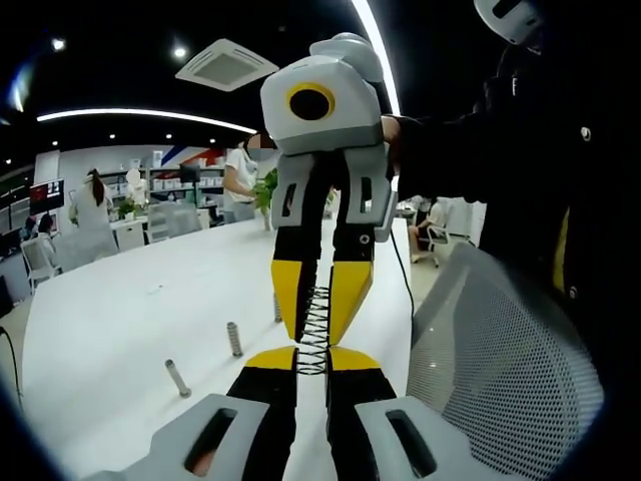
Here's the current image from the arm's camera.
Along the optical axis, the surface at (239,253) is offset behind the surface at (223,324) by 431 millimeters.
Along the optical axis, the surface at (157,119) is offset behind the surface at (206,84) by 1390 millimeters.
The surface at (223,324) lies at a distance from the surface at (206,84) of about 2998 millimeters.
